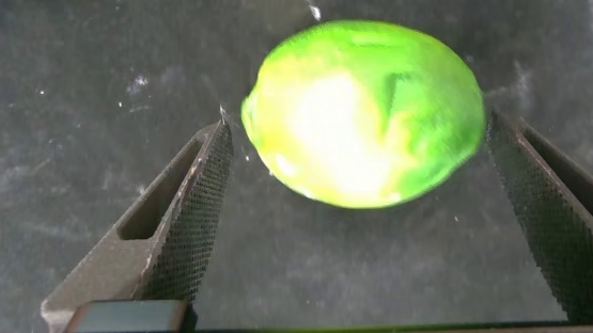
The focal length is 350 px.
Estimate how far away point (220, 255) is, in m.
0.179
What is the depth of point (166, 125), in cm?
15.1
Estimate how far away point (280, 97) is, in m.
0.100
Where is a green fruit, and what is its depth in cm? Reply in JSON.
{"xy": [364, 109], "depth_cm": 9.4}
